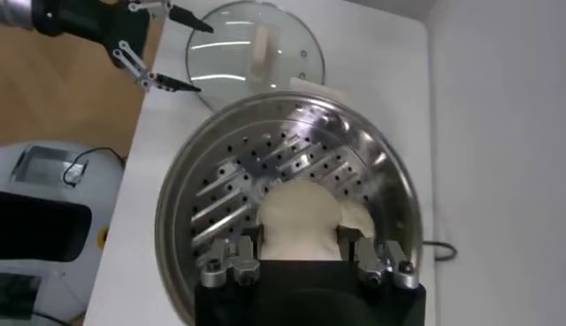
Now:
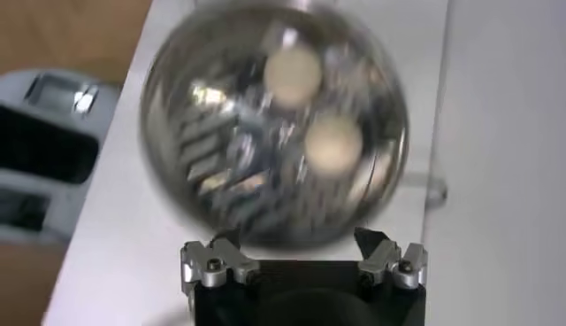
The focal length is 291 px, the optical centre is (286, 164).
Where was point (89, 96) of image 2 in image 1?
[79, 165]
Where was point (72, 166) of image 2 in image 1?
[64, 245]
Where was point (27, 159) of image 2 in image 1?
[17, 243]
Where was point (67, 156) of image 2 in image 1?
[59, 232]
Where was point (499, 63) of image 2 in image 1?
[483, 111]
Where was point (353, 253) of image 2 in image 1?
hidden
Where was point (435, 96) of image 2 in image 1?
[429, 149]
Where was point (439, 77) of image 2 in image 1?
[429, 130]
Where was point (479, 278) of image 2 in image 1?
out of view
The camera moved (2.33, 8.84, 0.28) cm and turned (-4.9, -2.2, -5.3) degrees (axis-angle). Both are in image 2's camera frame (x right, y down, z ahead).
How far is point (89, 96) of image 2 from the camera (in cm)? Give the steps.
In image 1: (79, 165)
Lens distortion: small
With the camera's turn undone = (79, 165) rotated by (4.9, 2.2, 5.3) degrees = (96, 122)
Shift in y = 122 - 96 = 26 px
Pixels from centre = 122 - 164 = -42 px
Depth = (focal length * move down - pixels from centre * move ahead) / shift = (291 * 8.84 - (-42) * 0.28) / 26 = (2572.44 - (-11.76)) / 26 = 2584.2 / 26 = 99.4 cm
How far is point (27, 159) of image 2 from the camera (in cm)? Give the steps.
In image 1: (17, 243)
Lens distortion: small
With the camera's turn undone = (17, 243) rotated by (4.9, 2.2, 5.3) degrees = (36, 191)
Shift in y = 191 - 159 = 32 px
Pixels from centre = 191 - 164 = 27 px
Depth = (focal length * move down - pixels from centre * move ahead) / shift = (291 * 8.84 - 27 * 0.28) / 32 = (2572.44 - 7.56) / 32 = 2564.88 / 32 = 80.2 cm
